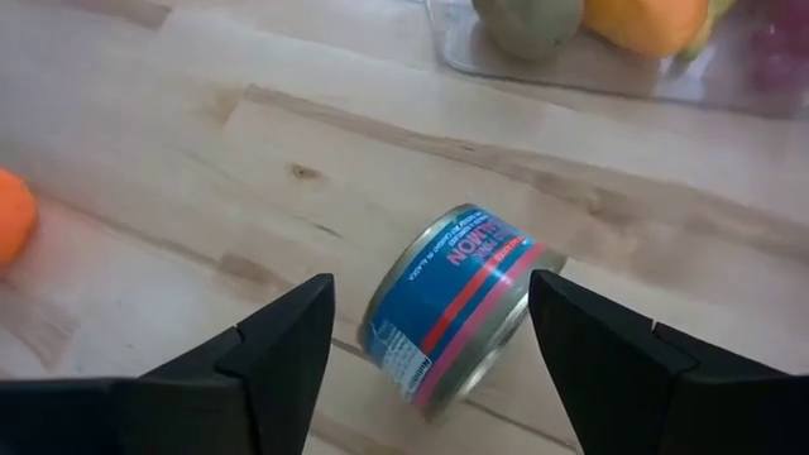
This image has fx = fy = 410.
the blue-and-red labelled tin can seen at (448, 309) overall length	7 centimeters
